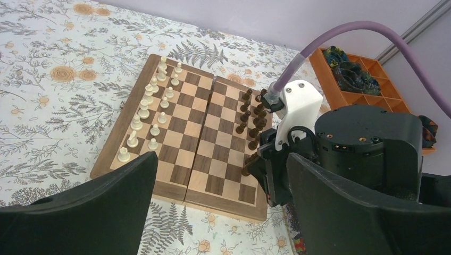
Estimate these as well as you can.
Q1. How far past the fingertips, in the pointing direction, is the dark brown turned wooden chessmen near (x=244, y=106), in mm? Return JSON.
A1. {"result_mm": 266}

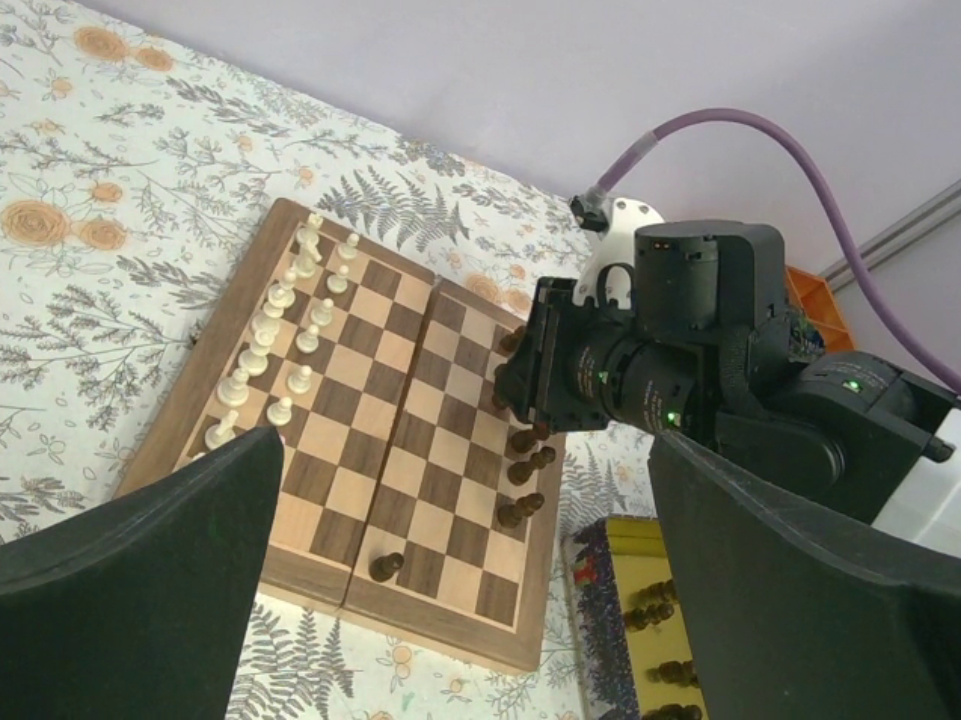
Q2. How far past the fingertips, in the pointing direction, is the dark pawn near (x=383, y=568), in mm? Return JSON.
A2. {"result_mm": 78}

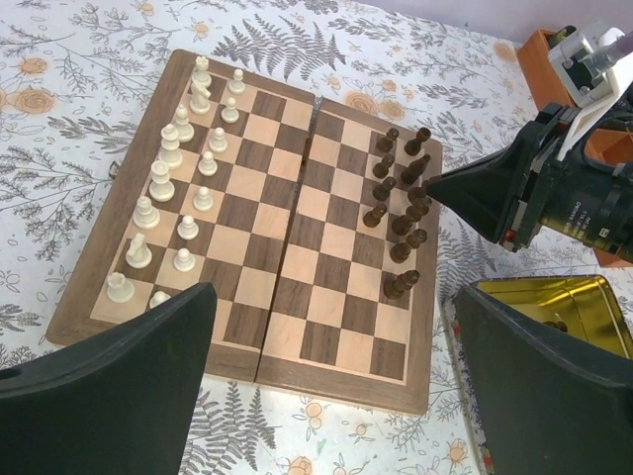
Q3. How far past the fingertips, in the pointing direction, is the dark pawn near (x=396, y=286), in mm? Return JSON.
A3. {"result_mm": 124}

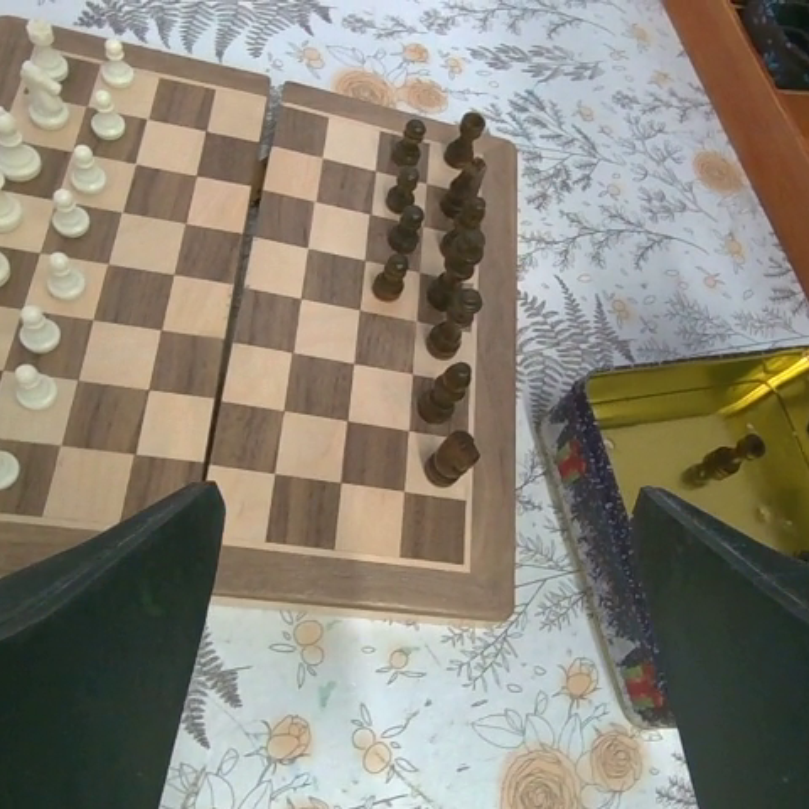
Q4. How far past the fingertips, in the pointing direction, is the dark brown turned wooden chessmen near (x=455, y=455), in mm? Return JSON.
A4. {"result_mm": 108}

